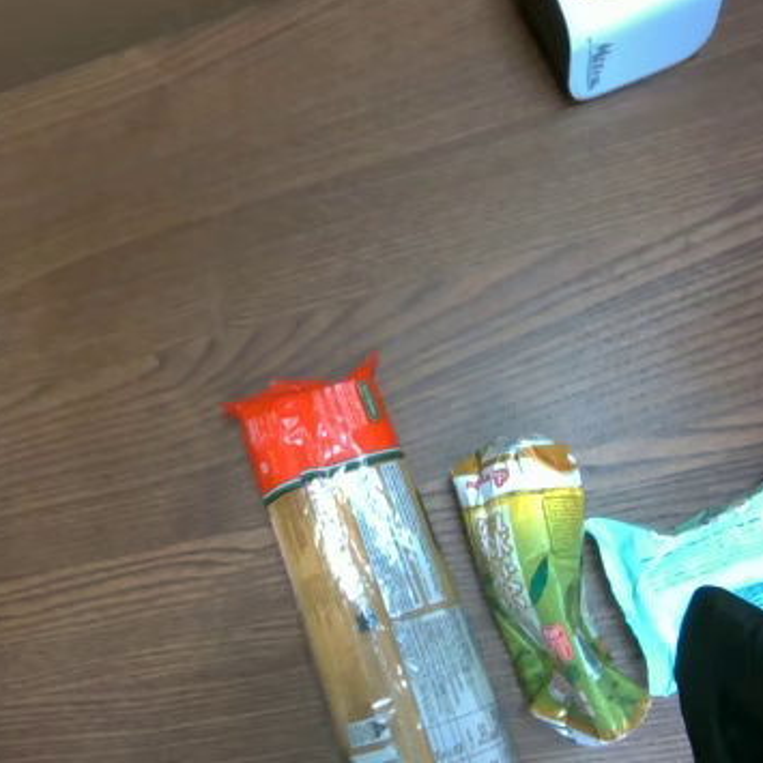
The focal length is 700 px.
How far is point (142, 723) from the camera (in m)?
0.39
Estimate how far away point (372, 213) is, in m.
0.45
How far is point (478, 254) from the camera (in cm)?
42.7
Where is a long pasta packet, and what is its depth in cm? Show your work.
Pixel: (398, 665)
Edges: (299, 605), (439, 555)
Size in pixels = √((439 − 299)² + (605 − 555)²) = 149 px
Real size ≈ 7.7 cm
Depth = focal length × real size / size in pixels = 700 × 7.7 / 149 = 36.2 cm
